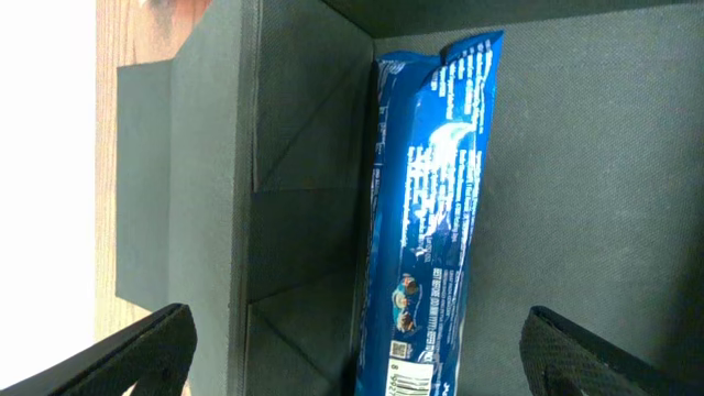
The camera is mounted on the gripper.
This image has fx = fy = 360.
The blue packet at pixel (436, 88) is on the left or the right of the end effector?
right
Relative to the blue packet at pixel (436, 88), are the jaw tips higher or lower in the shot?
lower
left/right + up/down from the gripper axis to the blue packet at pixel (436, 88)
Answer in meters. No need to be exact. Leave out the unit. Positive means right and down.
(0.03, -0.05)
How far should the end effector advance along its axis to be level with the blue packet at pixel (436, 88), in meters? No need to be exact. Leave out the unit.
0.07
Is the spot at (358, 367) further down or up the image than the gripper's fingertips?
down
